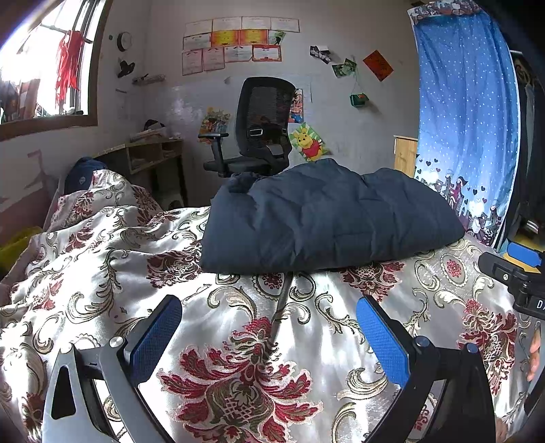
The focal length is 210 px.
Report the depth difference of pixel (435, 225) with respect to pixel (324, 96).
-1.40 metres
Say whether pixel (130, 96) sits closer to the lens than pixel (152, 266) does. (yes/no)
no
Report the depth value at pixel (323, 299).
0.30 metres
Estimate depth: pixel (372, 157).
2.06 metres
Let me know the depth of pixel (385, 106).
1.79 metres
